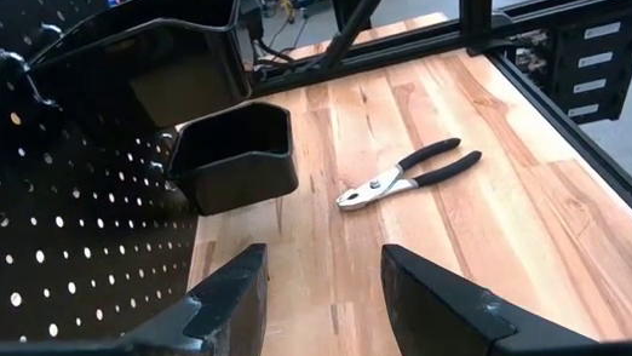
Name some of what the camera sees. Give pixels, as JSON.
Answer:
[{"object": "black bin", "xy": [231, 158]}]

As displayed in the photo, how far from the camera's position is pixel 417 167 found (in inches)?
16.44

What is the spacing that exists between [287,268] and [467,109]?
0.960ft

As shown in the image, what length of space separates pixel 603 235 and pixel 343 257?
0.199 metres

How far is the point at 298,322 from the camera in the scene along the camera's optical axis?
0.304 m

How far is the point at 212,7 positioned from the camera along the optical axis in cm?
27.8

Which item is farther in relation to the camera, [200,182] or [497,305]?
[200,182]

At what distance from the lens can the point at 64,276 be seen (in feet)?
0.671

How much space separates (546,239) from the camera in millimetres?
312

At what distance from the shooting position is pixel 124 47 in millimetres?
197

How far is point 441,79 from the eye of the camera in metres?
0.556

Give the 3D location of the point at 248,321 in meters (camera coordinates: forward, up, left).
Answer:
(0.082, -0.031, 0.015)

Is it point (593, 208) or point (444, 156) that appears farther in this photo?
point (444, 156)

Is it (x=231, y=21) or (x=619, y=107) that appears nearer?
(x=231, y=21)

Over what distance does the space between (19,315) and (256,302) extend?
152mm

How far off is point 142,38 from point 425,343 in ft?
0.622

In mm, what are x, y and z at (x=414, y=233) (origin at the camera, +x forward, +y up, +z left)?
(349, -49, -86)

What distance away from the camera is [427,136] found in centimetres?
45.9
